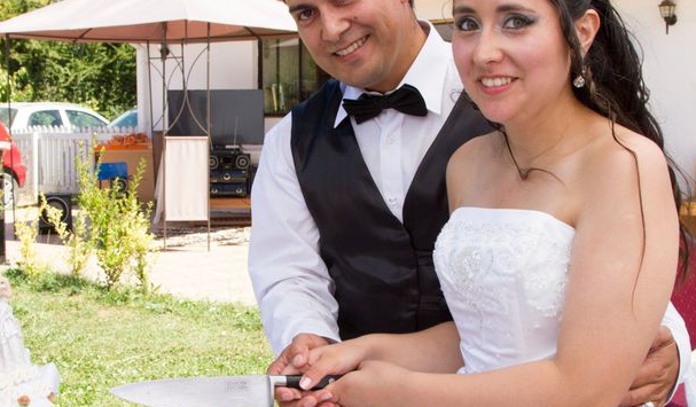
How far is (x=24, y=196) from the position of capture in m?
15.1

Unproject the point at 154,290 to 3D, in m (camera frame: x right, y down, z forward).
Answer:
(-1.68, 0.76, 8.18)

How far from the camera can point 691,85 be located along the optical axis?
10.5 m

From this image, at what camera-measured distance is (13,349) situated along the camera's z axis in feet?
7.05

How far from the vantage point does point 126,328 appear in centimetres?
702

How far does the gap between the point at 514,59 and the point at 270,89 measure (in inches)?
522

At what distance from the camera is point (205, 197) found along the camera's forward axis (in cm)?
1101

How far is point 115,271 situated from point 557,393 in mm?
7031

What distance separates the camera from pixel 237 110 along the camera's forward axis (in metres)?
13.5

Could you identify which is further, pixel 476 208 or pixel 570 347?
pixel 476 208

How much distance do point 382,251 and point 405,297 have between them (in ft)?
0.41

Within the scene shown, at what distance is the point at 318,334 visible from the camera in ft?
7.27

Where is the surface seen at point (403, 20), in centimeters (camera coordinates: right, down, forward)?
(14, -47, 242)

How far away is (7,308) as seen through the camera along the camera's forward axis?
2178mm

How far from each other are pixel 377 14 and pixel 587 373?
1099 millimetres

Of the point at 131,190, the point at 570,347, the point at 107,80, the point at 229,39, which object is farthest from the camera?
the point at 107,80

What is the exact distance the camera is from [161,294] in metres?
8.23

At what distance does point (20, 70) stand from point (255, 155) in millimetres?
13608

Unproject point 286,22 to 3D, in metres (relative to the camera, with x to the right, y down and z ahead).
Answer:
(-0.73, -2.12, 11.10)

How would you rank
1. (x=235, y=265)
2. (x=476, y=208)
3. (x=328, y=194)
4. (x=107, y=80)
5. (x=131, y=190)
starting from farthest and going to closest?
(x=107, y=80) > (x=235, y=265) > (x=131, y=190) > (x=328, y=194) > (x=476, y=208)

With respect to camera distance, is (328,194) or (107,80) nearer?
(328,194)

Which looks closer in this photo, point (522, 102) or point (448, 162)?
point (522, 102)

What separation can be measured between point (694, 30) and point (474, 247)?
374 inches
